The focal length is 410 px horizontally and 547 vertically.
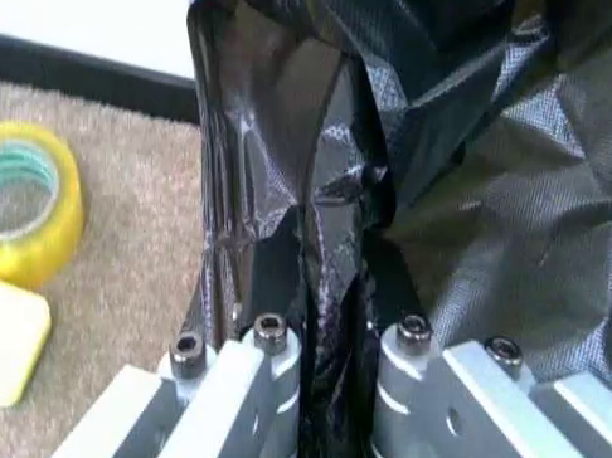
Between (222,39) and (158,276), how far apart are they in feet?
1.05

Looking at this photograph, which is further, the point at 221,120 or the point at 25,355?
the point at 25,355

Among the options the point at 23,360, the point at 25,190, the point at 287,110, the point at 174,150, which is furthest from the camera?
the point at 174,150

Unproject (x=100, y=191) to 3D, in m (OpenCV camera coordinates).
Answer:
(-0.224, -0.030, 0.429)

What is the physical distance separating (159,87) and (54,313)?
0.710 ft

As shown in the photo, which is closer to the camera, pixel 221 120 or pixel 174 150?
pixel 221 120

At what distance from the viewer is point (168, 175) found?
46.4cm

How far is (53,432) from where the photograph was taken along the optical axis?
332mm

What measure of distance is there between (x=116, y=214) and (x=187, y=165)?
0.09m

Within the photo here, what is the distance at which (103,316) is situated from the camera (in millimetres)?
382

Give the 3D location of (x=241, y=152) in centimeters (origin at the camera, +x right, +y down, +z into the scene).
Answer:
(-2.1, -1.9, 13.2)

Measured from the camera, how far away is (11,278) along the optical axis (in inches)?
13.65

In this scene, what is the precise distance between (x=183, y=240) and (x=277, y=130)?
1.118 ft

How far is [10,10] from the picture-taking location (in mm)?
391

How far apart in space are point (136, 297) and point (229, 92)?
314 mm

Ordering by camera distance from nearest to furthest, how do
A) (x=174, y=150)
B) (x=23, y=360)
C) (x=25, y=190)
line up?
(x=23, y=360)
(x=25, y=190)
(x=174, y=150)

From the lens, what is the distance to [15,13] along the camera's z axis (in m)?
0.39

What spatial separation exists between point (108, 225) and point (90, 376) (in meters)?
0.12

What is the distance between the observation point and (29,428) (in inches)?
12.84

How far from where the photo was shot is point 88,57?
432mm

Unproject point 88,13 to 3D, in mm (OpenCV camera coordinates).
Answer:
(-221, -165, 400)

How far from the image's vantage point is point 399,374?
0.288 feet

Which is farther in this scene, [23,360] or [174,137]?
[174,137]
